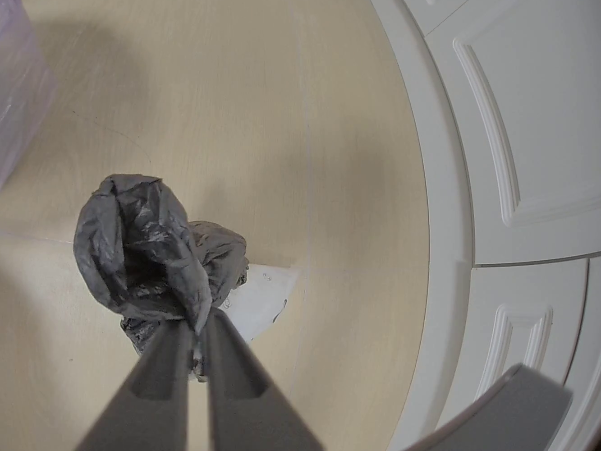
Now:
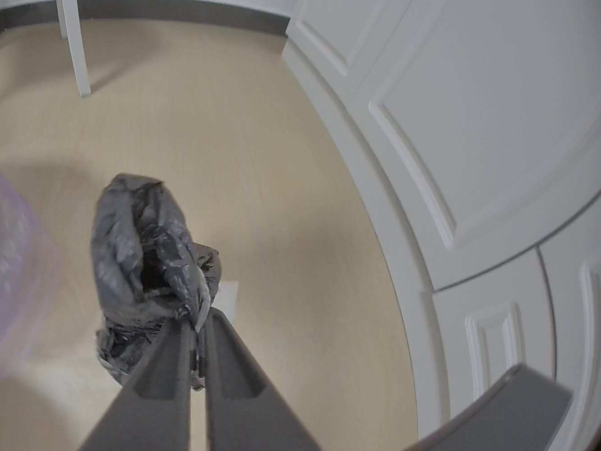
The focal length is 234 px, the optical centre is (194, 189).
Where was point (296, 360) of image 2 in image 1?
[320, 297]
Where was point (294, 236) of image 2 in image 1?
[346, 154]
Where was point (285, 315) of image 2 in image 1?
[320, 241]
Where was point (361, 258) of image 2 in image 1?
[407, 204]
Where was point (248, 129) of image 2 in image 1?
[311, 26]
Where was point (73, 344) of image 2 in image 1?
[60, 225]
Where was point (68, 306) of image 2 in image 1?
[63, 178]
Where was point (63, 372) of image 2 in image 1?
[43, 260]
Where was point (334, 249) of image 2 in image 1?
[384, 184]
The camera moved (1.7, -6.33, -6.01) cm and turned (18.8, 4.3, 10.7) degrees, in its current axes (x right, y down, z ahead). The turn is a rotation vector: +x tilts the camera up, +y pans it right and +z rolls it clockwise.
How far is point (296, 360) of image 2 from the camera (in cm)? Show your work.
Match in image 1: (320, 297)
Lens distortion: too large to triangulate
Depth by eye ≈ 25.7 cm
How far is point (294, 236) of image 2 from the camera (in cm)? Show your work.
Match in image 1: (346, 154)
Lens distortion: too large to triangulate
Depth by eye ≈ 36.1 cm
